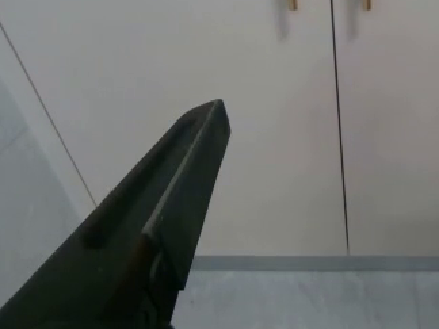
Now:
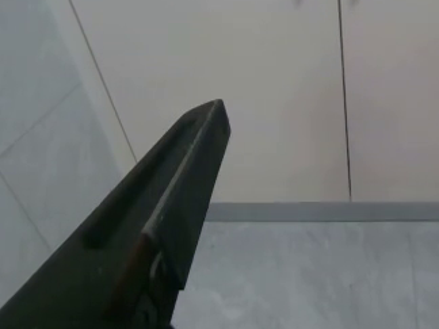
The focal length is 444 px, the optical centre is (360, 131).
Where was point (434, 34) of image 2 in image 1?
out of view
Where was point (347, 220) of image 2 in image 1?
[344, 269]
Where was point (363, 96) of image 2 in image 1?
[363, 143]
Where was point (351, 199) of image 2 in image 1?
[349, 253]
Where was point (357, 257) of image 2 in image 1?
[354, 316]
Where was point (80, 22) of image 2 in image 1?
[21, 58]
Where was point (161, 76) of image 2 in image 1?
[123, 119]
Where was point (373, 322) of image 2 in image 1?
out of view
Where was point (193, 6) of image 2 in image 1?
[156, 40]
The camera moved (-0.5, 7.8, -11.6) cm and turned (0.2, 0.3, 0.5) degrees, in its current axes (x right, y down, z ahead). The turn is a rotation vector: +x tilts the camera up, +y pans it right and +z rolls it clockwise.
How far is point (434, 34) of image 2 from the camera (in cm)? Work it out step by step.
In image 1: out of view, so can't triangulate
Estimated depth ≈ 68.0 cm
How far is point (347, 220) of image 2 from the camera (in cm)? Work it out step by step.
In image 1: (344, 269)
Lens distortion: small
With the camera's turn undone = (344, 269) rotated by (-0.2, -0.3, -0.5) degrees = (343, 271)
Disparity in y = 271 - 220 = 51 px
Pixels from centre = 271 - 131 = 140 px
Depth = (focal length * move down - pixels from centre * move ahead) / disparity = (444 * 7.8 - 140 * (-11.6)) / 51 = (3463.2 - (-1624)) / 51 = 5087.2 / 51 = 99.7 cm
